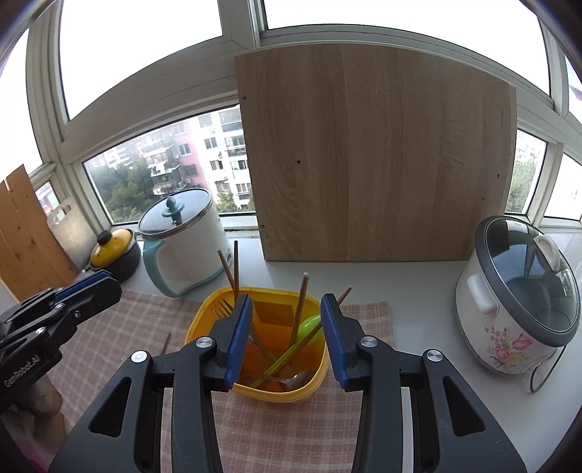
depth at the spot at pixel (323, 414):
9.2in
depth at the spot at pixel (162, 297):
16.8in
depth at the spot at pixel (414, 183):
13.3in
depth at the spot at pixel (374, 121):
11.7in
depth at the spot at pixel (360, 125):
12.0in
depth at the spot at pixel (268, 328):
11.4in
